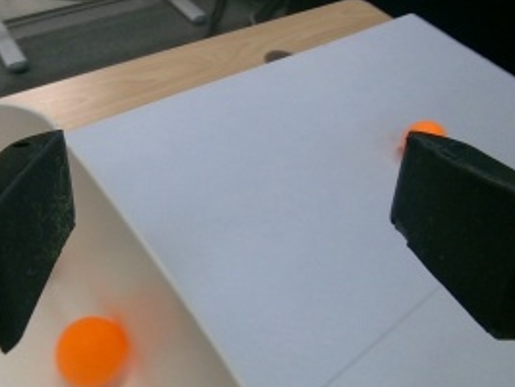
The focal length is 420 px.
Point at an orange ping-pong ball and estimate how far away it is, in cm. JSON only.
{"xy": [91, 347], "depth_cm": 25.3}
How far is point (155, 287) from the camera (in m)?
0.164
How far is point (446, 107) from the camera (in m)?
0.500
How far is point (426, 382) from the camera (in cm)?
28.9
